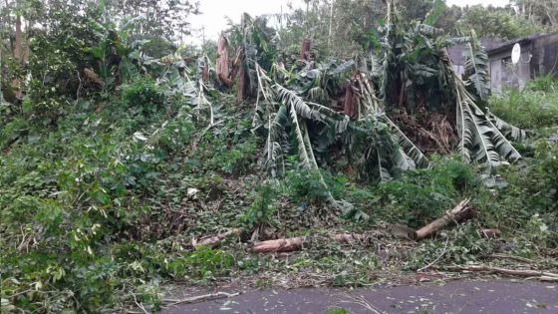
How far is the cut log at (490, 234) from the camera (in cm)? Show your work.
Endpoints: (478, 232), (500, 234)
True span ≈ 29.0 cm
Span in the image = √((500 - 478)² + (234 - 232)²) = 22 px
Focal length ≈ 470 px
Depth = focal length × true span / span in the image = 470 × 29.0 / 22 = 619.5 cm
